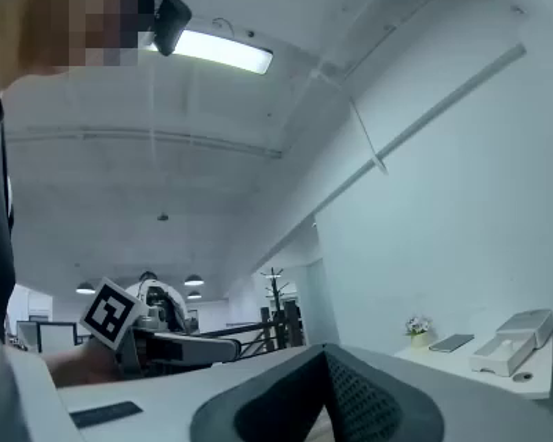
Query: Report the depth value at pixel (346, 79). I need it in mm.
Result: Roughly 1793 millimeters.
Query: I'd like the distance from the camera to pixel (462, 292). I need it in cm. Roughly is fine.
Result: Its depth is about 82 centimeters.
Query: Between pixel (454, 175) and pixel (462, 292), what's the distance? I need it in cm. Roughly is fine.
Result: Approximately 69 centimeters.
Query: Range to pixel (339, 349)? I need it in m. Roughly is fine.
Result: Looks like 0.09 meters.
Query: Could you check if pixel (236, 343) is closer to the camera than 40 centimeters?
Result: Yes
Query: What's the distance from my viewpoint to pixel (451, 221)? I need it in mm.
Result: About 930 millimeters from the camera.
